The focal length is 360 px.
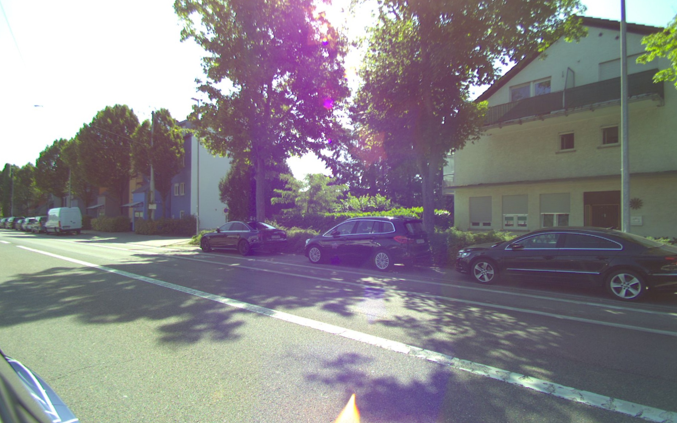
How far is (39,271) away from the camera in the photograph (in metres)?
9.63

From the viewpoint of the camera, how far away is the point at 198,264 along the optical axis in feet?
38.7

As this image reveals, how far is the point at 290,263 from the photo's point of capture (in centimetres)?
1299

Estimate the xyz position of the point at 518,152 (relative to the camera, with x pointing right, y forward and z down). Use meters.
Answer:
(8.96, 18.33, -2.84)

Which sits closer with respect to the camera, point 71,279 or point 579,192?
point 71,279

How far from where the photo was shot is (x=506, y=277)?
8701mm

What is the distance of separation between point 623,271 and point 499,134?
1308 centimetres

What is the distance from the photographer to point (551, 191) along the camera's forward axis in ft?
56.5

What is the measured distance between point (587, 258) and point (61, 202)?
6464cm

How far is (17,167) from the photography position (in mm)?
71826

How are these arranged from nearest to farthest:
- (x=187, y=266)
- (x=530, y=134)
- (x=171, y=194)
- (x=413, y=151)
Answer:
1. (x=187, y=266)
2. (x=413, y=151)
3. (x=530, y=134)
4. (x=171, y=194)

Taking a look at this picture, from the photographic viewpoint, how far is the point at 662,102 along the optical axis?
1425 cm

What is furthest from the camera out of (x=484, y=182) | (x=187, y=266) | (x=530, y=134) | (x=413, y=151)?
(x=484, y=182)

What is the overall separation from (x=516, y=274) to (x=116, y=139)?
40.3 metres

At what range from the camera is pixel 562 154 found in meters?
16.9

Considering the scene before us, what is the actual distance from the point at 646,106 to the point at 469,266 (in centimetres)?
1174

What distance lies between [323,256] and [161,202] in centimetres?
2956

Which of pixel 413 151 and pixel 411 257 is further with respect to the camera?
pixel 413 151

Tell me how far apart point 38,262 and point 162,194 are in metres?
22.3

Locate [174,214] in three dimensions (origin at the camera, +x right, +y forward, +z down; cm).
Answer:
(-1657, 3627, 28)

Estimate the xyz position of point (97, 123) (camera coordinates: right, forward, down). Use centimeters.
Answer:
(-2493, 3700, -885)

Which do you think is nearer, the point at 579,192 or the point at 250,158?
the point at 579,192

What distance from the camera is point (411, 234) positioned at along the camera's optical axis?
1066cm
